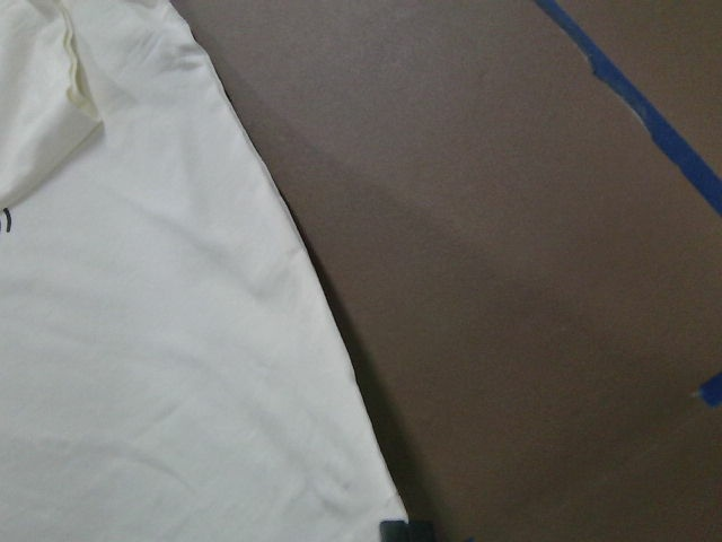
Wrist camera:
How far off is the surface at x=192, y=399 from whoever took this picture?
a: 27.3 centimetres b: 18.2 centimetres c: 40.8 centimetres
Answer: a: 27.3 centimetres
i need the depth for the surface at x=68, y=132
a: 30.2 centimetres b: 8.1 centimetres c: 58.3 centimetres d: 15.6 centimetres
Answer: a: 30.2 centimetres
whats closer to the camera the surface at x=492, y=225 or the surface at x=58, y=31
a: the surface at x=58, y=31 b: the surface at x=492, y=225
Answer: b: the surface at x=492, y=225
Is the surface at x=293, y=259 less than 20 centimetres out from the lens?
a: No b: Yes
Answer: a: No
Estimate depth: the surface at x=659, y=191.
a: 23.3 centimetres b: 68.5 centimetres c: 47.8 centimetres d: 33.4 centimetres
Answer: a: 23.3 centimetres
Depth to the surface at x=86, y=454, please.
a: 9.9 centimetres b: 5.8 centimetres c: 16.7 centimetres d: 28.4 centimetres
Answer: d: 28.4 centimetres
